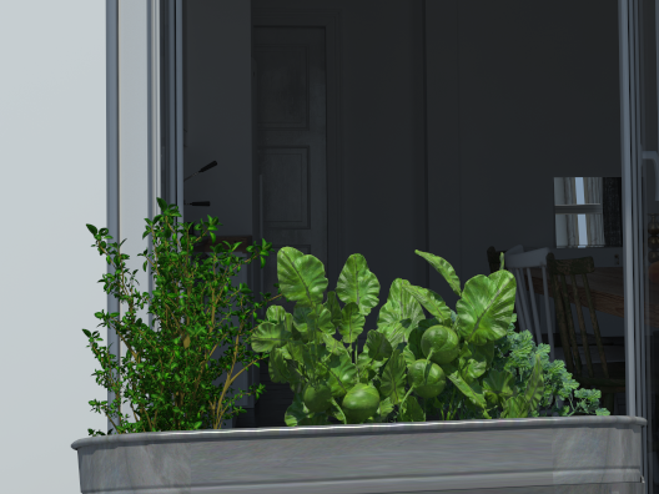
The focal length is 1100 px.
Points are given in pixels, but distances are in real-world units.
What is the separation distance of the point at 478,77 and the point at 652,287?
4.26 m

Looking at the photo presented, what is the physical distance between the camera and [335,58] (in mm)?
7891

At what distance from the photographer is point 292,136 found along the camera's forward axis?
26.2 ft

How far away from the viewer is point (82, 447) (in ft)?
3.00

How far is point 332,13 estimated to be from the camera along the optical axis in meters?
7.88

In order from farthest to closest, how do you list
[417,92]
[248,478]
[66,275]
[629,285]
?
[417,92] > [629,285] > [66,275] > [248,478]

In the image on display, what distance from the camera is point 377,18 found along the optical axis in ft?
26.0

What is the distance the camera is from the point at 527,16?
7971 millimetres

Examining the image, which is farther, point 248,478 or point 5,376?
point 5,376

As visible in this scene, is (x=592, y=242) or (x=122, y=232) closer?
(x=122, y=232)

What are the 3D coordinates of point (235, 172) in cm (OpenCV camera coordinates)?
(-48, -38, 566)

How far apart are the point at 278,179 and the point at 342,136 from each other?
553 millimetres

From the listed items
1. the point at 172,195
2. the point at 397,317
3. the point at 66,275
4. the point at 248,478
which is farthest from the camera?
the point at 66,275

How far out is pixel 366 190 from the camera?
7.95 m

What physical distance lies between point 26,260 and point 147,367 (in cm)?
108

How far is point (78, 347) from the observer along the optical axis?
1.94 m

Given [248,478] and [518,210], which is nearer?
[248,478]

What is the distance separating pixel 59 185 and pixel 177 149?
2.33ft

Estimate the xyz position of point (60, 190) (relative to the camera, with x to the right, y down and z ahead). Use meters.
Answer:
(-0.46, -0.10, 1.93)

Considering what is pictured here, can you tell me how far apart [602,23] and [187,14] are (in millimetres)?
3658

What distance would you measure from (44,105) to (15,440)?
57 centimetres

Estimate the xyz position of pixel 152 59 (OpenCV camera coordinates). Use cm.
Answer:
(-34, -36, 212)

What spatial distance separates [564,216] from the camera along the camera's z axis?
26.2 ft
